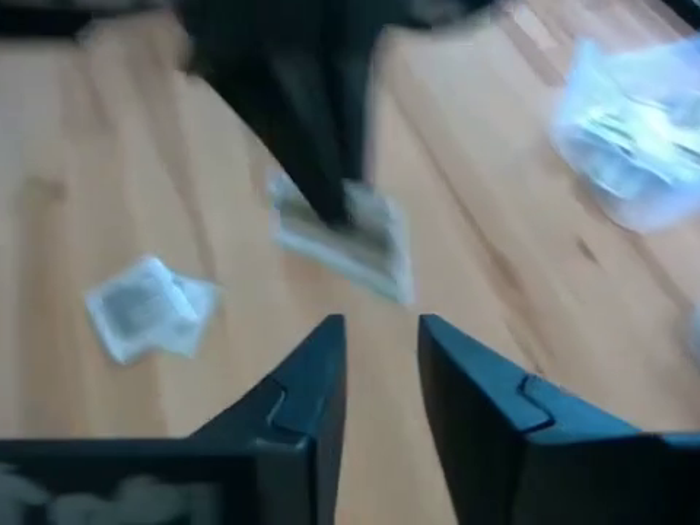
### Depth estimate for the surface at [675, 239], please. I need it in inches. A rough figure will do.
Its depth is about 14 inches.

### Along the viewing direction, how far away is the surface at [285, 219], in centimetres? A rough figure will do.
Around 17 centimetres.

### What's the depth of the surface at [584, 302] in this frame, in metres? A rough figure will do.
Maybe 0.33 metres.

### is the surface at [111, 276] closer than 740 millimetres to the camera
yes

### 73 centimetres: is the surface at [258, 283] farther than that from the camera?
no

